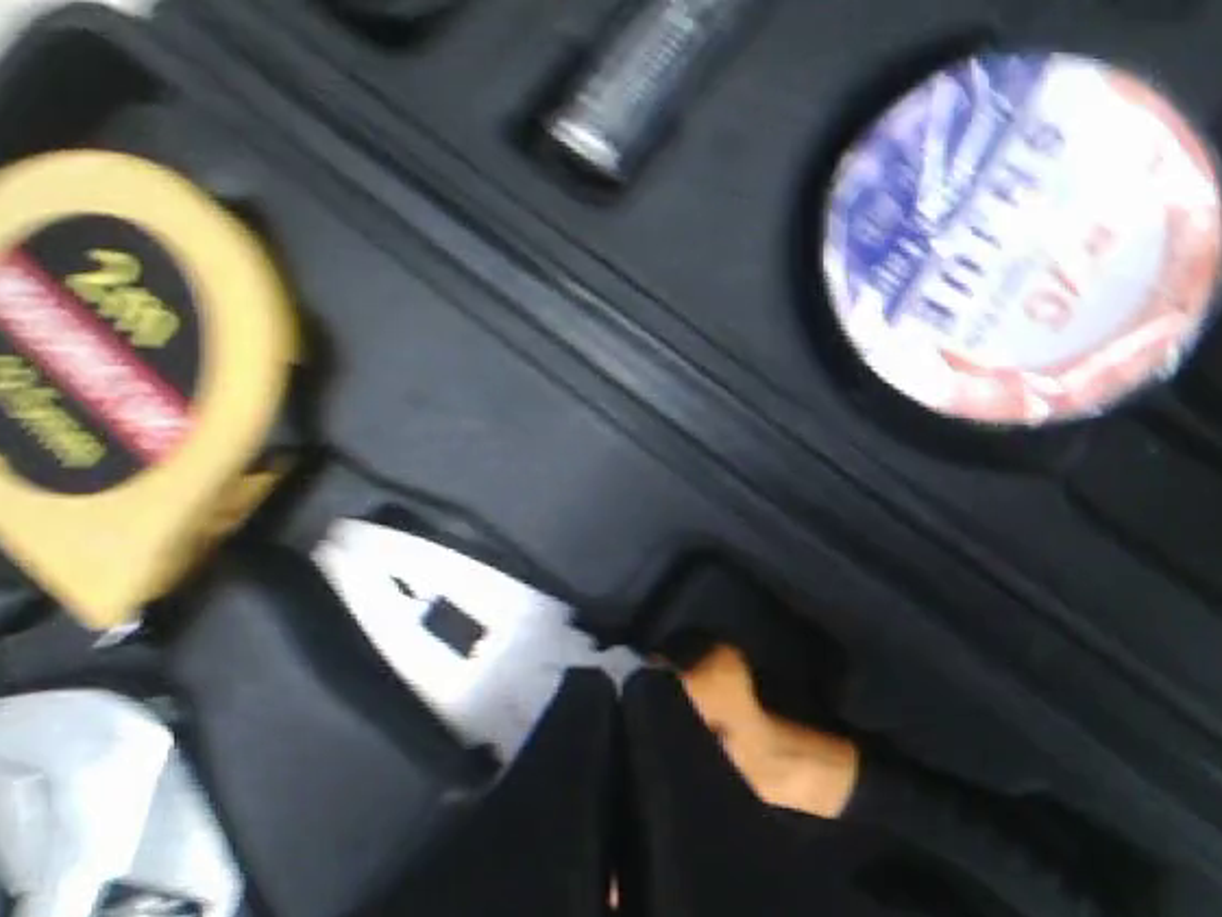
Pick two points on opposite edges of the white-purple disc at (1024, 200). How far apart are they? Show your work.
Actual span ≈ 5.0 cm
Edges: (1024, 55), (1024, 425)
Span in pixels = 425 − 55 = 370 px
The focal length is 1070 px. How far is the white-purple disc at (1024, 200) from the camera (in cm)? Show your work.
Distance from the camera = focal length × actual span / span in pixels = 1070 × 5.0 / 370 = 14.5 cm
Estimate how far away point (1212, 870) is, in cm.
14.3
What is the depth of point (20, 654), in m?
0.164
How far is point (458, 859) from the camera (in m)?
0.077
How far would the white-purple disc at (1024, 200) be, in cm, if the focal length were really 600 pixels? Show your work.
Distance from the camera = focal length × actual span / span in pixels = 600 × 5.0 / 370 = 8.1 cm
